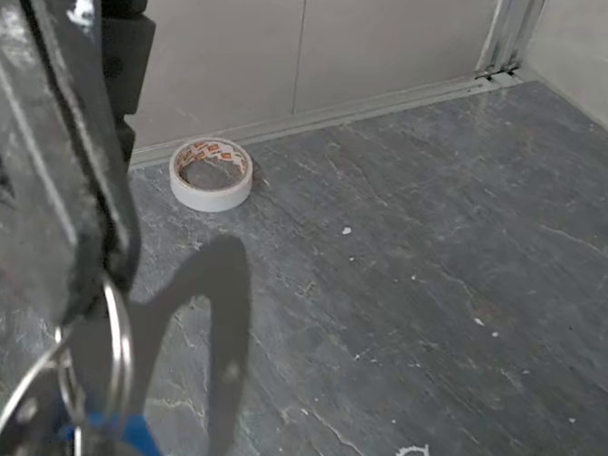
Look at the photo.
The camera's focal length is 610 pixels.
(1) Find the distance between pixel (x=18, y=17) and the camera. Measure in inches. No need to be exact. Return JSON.
Solution: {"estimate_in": 4}
(2) Find the distance between pixel (x=530, y=232) and the camera. Measure in inches. No need to be exact. Return JSON.
Solution: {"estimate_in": 28}
(3) Find the distance between pixel (x=302, y=287) and the camera. Measure in inches. No need to be exact. Return JSON.
Solution: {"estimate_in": 25}
(4) Find the distance between pixel (x=258, y=42) and the camera. Measure in inches. No need to be exact. Return JSON.
Solution: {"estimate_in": 30}
(5) Find the distance between pixel (x=491, y=415) and the camera. Measure in inches. No need to be exact. Return JSON.
Solution: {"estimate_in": 23}
